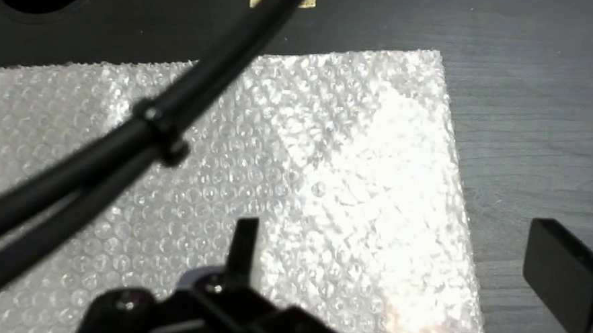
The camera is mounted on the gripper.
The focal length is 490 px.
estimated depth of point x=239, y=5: 14.7 inches
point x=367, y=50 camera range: 14.3 inches
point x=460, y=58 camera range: 14.2 inches
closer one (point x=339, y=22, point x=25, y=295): point x=25, y=295
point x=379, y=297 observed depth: 12.3 inches
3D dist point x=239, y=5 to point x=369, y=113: 5.1 inches
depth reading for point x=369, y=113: 13.5 inches
